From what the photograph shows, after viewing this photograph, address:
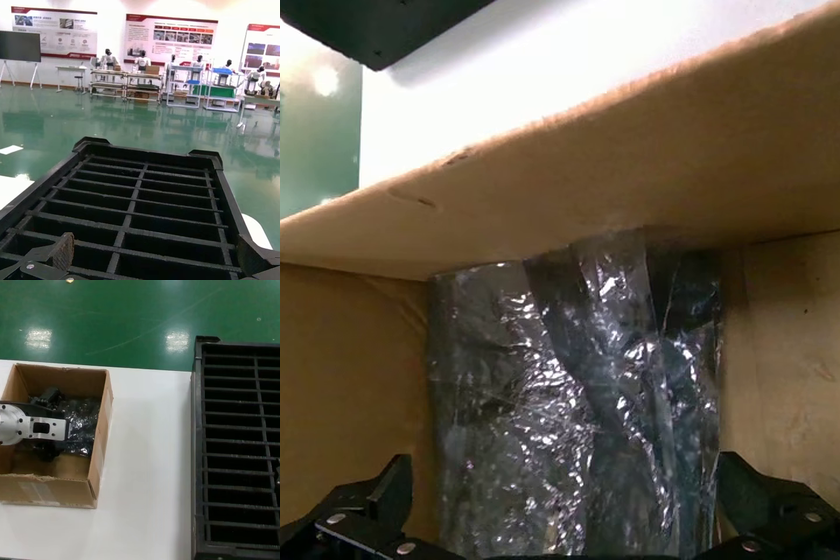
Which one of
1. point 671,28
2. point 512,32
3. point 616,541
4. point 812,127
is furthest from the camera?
point 512,32

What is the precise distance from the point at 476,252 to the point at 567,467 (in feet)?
0.368

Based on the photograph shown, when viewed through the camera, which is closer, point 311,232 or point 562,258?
point 311,232

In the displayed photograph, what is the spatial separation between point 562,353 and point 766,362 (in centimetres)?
9.9

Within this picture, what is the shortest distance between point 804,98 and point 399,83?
1.314 ft

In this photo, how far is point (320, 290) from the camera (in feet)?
0.736

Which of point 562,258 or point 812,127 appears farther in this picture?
point 562,258

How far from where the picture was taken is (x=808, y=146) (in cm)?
12.4

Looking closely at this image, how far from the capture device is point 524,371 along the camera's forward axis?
236 millimetres

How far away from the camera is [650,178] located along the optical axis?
141 millimetres

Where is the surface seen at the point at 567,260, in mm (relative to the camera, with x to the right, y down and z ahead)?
(4, -9, 223)

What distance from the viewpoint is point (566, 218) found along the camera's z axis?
0.575ft

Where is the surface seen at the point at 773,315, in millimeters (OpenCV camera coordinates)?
(104, 17, 225)

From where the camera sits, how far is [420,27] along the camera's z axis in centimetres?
38.2

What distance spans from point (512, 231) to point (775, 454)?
161 mm

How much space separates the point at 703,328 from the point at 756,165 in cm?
10.9

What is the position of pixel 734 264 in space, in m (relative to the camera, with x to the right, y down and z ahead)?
(0.089, -0.008, 0.237)

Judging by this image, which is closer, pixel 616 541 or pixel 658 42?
pixel 616 541

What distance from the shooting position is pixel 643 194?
153 mm

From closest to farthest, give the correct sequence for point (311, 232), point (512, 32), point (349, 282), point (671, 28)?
1. point (311, 232)
2. point (349, 282)
3. point (671, 28)
4. point (512, 32)

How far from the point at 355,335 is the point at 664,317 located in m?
0.161

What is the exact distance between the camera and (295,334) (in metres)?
0.213

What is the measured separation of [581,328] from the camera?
218mm
